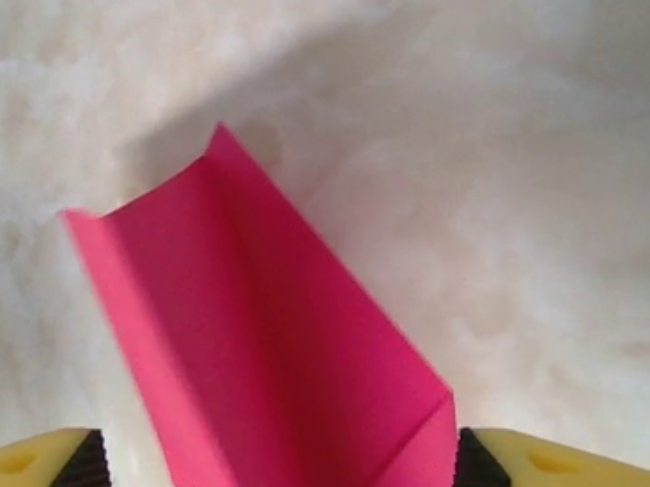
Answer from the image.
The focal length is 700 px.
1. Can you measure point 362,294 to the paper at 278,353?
1.2 in
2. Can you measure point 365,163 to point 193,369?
2.5 in
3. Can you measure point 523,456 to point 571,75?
2.8 in
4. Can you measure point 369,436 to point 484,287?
1.8 in
